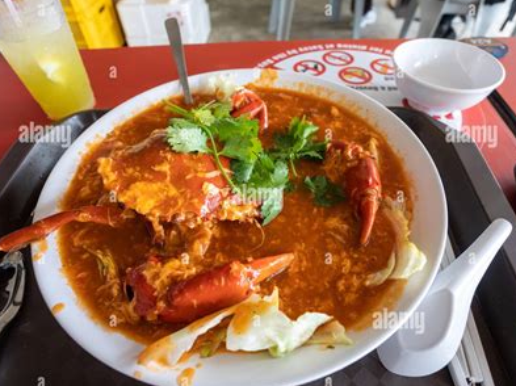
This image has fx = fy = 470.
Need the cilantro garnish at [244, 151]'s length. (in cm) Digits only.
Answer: 14.7
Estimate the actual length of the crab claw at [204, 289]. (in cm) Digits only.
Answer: 10.9
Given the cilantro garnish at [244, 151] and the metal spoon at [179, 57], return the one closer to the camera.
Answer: cilantro garnish
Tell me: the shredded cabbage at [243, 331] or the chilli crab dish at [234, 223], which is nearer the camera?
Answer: shredded cabbage
